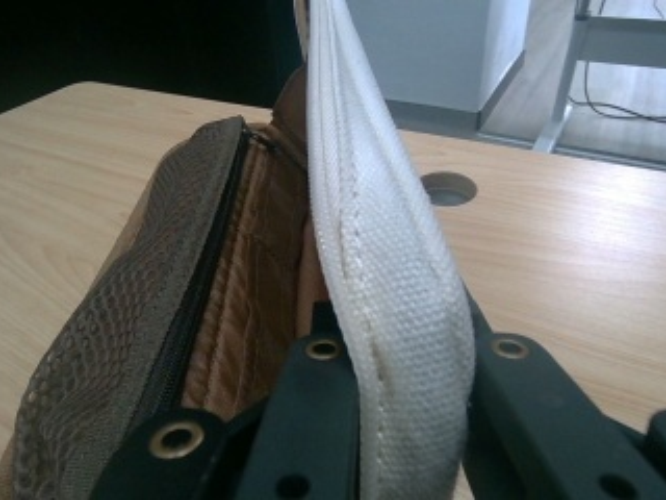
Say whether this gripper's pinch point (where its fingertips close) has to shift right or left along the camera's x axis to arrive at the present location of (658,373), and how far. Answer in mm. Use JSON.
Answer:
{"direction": "right", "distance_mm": 148}

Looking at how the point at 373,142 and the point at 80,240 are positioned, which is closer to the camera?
the point at 373,142

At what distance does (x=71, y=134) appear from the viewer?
507mm

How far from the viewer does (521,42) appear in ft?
6.758

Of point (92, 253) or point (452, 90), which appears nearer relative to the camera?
point (92, 253)

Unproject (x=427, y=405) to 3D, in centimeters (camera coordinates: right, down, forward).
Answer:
(1.5, 2.4, 7.0)

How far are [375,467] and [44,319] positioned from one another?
0.288m

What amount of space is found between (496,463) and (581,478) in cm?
2.1

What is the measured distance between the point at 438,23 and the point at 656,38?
2.209 feet

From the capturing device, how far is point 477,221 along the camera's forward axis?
1.050ft

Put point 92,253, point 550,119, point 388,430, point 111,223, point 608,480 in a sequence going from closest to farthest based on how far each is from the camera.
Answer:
1. point 608,480
2. point 388,430
3. point 92,253
4. point 111,223
5. point 550,119

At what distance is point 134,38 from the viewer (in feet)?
3.942

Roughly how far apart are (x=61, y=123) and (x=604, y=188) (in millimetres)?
564

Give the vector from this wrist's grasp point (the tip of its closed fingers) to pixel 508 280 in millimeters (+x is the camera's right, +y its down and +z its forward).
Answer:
(95, 12, 162)

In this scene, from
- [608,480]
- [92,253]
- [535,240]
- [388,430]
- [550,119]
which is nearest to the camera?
[608,480]

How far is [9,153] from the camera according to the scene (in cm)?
48.3

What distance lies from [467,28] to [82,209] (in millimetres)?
1512

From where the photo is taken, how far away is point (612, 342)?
23.2 centimetres

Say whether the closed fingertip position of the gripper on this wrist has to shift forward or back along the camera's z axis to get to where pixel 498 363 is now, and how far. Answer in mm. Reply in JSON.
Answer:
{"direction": "back", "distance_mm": 43}

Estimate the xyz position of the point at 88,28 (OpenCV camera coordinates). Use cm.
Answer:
(-58.1, -52.9, 109.3)

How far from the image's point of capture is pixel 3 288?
1.034 feet

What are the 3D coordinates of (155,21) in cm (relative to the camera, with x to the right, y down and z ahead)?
(-48.1, -61.9, 123.8)

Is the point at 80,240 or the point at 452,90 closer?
the point at 80,240

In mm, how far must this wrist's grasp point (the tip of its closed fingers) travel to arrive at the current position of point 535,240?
224

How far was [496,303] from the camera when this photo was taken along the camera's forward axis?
0.856 ft

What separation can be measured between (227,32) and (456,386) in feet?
5.002

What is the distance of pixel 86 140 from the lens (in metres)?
0.490
